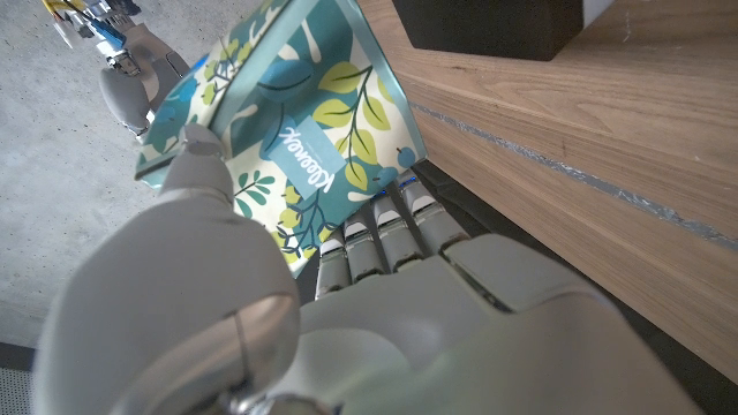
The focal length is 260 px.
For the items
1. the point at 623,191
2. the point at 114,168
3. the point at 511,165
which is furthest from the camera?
the point at 114,168

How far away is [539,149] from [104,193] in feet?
3.972

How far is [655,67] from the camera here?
18.0cm

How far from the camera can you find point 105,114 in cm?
76.1

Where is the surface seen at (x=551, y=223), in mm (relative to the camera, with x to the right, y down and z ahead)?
(326, 15, 447)

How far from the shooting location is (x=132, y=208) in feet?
2.986

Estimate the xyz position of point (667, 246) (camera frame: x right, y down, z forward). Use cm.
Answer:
(32.3, 3.2, 27.5)

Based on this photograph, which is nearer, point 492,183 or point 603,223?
point 603,223

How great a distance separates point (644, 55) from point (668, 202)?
138 mm

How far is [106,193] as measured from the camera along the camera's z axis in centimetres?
86.1

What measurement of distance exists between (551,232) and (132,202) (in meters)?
1.230

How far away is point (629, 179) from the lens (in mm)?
259

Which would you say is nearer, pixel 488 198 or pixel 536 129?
pixel 536 129

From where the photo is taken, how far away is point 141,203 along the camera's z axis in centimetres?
91.2

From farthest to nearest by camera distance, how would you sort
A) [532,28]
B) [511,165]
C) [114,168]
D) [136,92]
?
[114,168] > [511,165] > [136,92] > [532,28]

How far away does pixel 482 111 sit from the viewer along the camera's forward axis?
402 mm

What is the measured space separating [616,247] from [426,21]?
365 millimetres

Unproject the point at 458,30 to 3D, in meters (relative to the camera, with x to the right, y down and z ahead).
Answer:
(0.071, -0.126, 0.193)

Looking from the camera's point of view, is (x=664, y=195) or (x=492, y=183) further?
(x=492, y=183)

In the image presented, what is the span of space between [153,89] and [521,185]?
0.564 meters

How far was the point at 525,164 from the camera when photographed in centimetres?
39.7

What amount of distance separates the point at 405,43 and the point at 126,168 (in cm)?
94.6

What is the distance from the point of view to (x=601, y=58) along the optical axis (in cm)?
20.6
